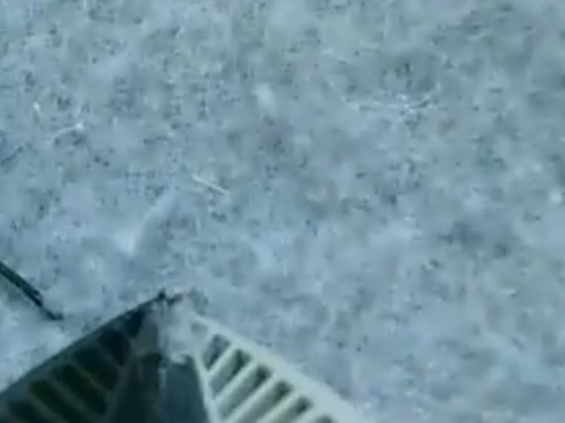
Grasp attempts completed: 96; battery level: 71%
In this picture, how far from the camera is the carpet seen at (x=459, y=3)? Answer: About 13.7cm.
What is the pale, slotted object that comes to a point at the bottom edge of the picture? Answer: It appears to be one of the gripper's own fingers.
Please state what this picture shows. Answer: The picture shows a slotted gripper pointing toward a mottled, bluish-grey surface that resembles carpet.
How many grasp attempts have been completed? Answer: A total of 96 grasp attempts have been completed.
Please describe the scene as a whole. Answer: A mottled, bluish-grey surface resembling carpet fills most of the view, with a few thin, pale strands scattered across it. The tips of a slotted gripper, one side dark and the other pale, meet at the bottom edge. A thin, dark object also enters from the left side.
